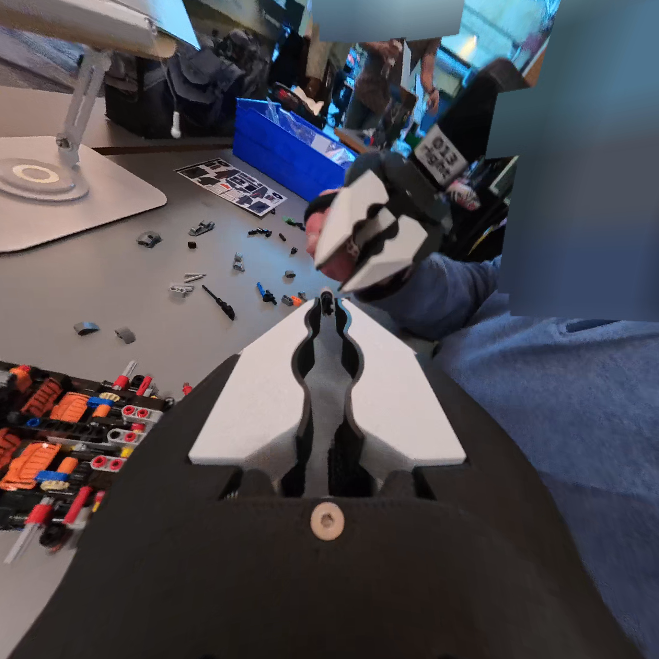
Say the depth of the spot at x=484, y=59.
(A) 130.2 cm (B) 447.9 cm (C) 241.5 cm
(B)
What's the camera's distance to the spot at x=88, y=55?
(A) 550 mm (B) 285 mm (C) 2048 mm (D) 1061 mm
(B)
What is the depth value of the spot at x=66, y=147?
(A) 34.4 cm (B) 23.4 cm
(A)
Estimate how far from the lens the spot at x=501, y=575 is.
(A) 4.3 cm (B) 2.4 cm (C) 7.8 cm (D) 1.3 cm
(A)
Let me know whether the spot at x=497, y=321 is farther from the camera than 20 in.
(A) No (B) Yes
(A)
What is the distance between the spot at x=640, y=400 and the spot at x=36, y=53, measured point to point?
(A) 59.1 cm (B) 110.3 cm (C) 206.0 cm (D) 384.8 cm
(D)
